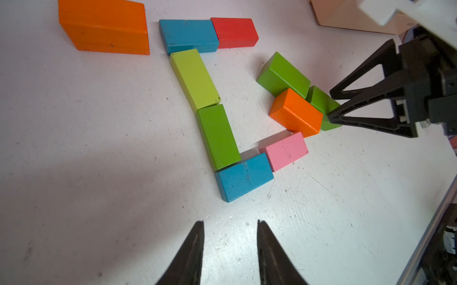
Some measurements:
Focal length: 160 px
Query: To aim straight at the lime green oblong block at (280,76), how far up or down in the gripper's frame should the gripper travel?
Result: 6.5 cm up
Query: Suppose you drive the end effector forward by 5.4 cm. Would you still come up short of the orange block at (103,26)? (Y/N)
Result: Y
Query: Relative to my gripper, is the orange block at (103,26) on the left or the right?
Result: left
